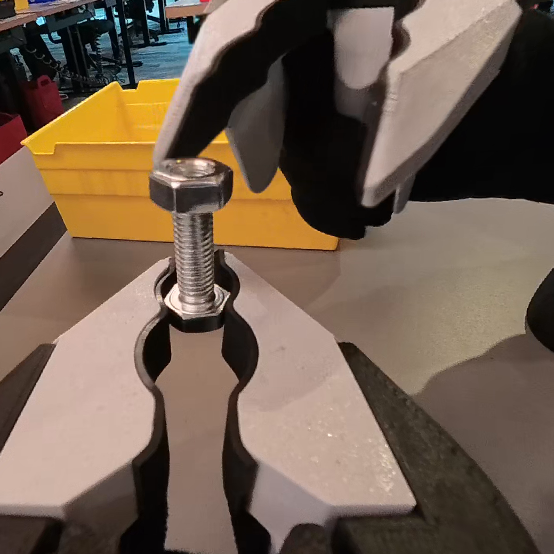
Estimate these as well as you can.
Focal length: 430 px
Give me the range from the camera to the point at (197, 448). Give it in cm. roughly 23.4 cm
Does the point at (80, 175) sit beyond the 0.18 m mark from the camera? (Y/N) Y
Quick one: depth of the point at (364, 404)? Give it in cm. roughly 8.3 cm
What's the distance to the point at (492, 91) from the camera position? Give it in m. roughly 0.211 m
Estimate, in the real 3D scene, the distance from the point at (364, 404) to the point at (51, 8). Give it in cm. roughly 327.4 cm
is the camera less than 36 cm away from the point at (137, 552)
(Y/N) Y
